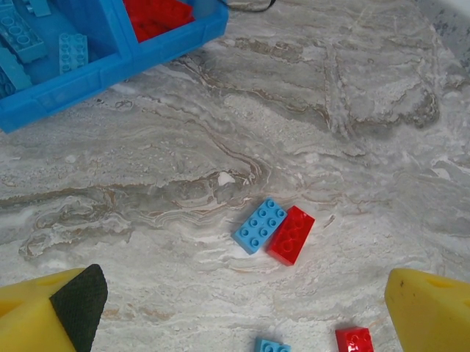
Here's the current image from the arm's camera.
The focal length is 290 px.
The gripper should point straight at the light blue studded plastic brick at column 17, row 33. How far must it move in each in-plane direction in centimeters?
Left: 26.7 cm / up: 7.9 cm.

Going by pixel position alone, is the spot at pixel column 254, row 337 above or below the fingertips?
Below.

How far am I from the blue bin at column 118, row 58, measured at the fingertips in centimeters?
31.7 cm.

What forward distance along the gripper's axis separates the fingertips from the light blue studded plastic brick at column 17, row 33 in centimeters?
30.6 cm.

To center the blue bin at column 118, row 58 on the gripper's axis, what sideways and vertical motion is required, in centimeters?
Left: 14.0 cm / up: 5.3 cm.

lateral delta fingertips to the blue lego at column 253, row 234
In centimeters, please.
Right: 1.3 cm.

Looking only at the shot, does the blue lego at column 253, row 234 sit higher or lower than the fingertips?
Higher.

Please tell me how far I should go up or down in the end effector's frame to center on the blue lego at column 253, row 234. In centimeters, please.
Down: 12.8 cm.

